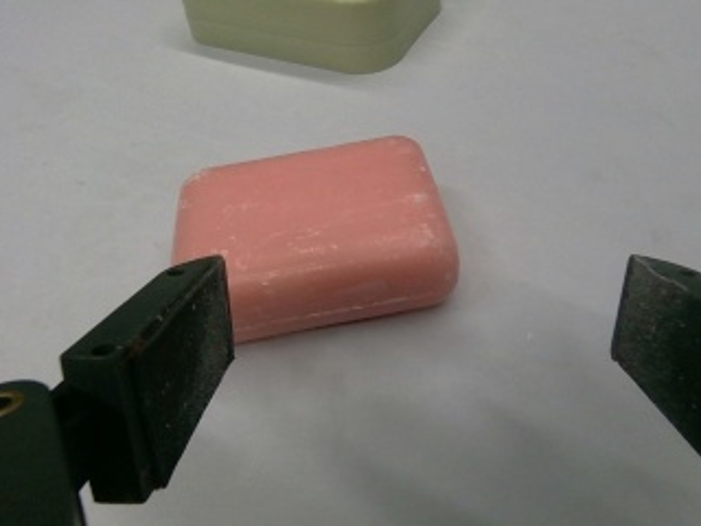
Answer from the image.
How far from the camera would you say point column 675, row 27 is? Approximately 217 mm.
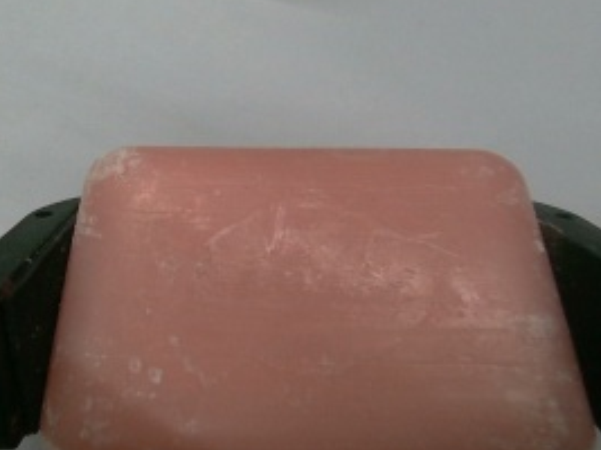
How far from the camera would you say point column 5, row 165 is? Approximately 110 mm.
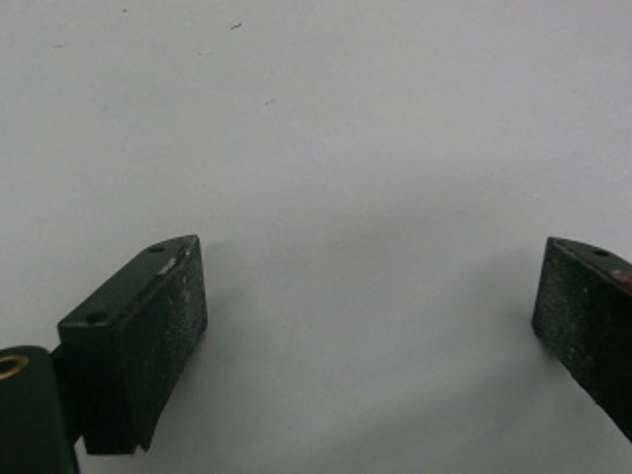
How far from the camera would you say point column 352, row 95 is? Approximately 145 mm.
